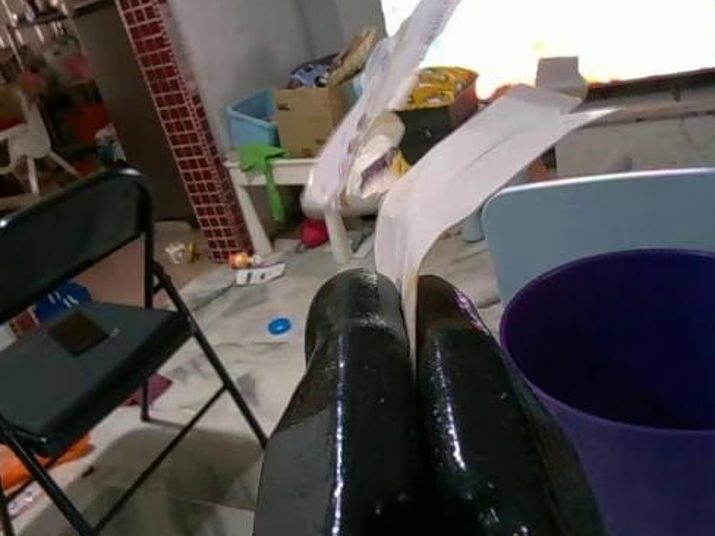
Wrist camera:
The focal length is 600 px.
straight-line distance the white paper scrap at pixel [446, 150] to point [88, 216]: 100.5 cm.
point [22, 511] distance to camera: 134.1 cm.
point [97, 226] → point [87, 240] length: 3.0 cm.
